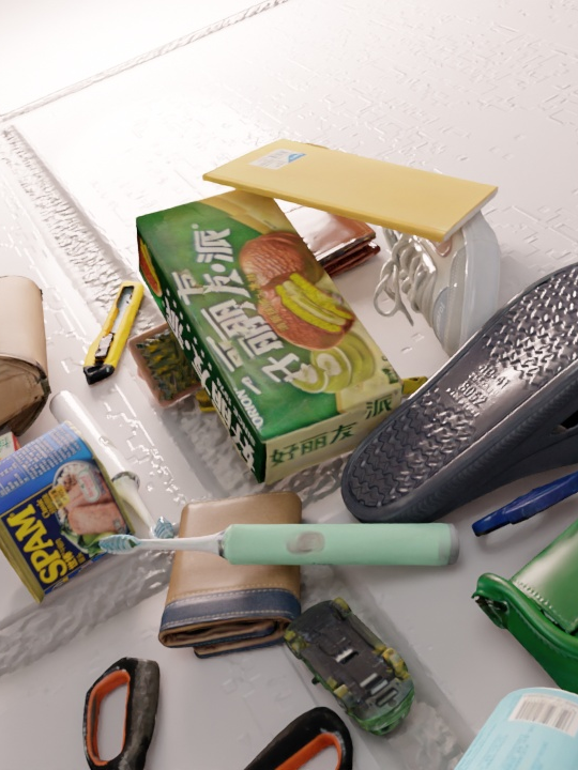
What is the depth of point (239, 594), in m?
0.629
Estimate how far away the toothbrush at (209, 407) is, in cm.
77.6
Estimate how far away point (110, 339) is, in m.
0.916
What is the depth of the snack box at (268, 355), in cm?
74.6
